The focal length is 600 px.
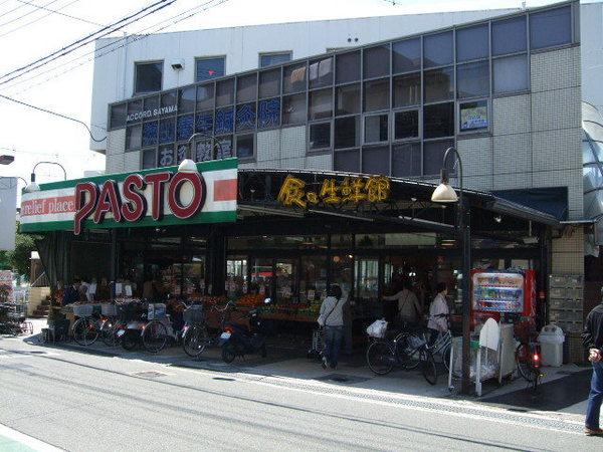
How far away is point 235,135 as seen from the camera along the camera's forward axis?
822 inches

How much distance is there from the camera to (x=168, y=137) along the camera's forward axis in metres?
22.9

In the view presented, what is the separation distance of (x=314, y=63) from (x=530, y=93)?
7020mm

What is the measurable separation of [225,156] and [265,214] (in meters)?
3.78

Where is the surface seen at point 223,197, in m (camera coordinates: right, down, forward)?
(-1.84, -0.68, 14.20)

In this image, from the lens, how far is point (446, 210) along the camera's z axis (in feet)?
52.1

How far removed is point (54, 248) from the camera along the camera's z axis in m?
21.5

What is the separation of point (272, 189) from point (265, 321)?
4291 mm

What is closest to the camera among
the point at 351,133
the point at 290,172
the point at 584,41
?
the point at 290,172

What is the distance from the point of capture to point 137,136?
2419 centimetres

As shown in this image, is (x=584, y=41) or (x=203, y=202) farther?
(x=584, y=41)

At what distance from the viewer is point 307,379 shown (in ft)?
40.0

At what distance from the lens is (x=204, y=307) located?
17.8m

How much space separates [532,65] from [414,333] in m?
7.77

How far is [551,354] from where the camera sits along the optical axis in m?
13.7

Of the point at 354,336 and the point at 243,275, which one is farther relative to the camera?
the point at 243,275

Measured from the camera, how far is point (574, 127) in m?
14.7

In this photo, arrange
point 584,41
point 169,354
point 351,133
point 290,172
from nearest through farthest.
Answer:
1. point 290,172
2. point 169,354
3. point 351,133
4. point 584,41

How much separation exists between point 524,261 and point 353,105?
271 inches

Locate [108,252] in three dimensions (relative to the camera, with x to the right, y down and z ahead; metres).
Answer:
(-7.81, 1.08, 24.27)

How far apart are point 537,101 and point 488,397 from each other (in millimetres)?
8118

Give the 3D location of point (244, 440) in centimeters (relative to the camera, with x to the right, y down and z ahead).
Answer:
(-68, 255, 715)

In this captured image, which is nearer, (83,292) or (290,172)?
(290,172)
